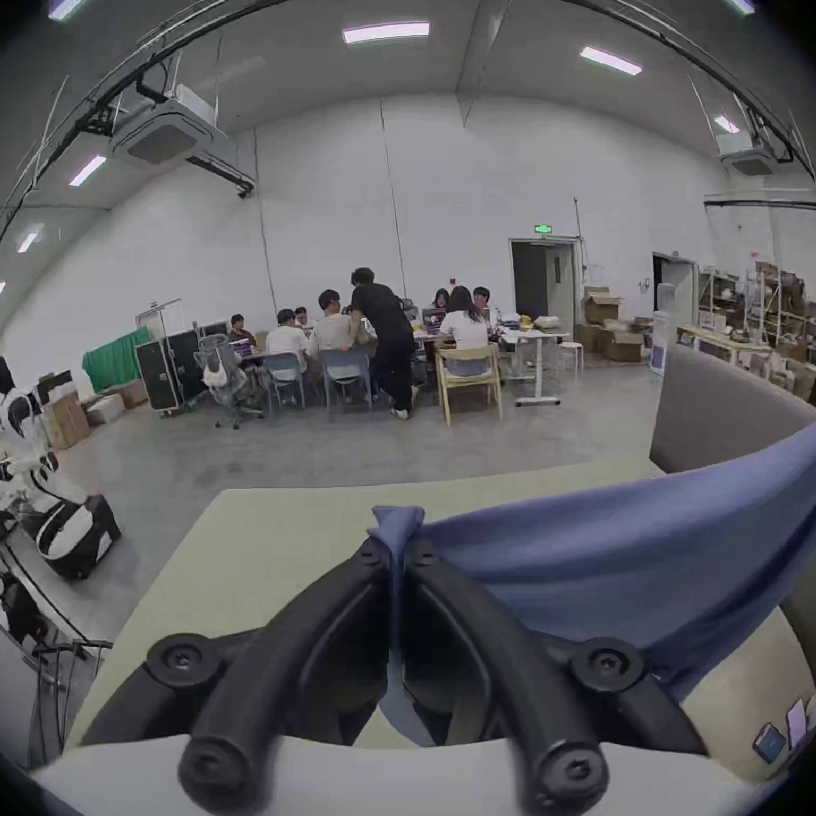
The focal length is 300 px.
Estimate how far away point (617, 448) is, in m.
1.974
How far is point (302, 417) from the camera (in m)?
3.392
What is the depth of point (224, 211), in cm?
461.0
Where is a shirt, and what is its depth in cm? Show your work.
Pixel: (374, 298)
Edges: (362, 285), (409, 346)
Span in pixels = sqrt((409 - 362)^2 + (346 - 285)^2) = 77 px
Physical span ≈ 70.2 cm
Depth = focal length * physical span / span in pixels = 300 * 70.2 / 77 = 273.5 cm
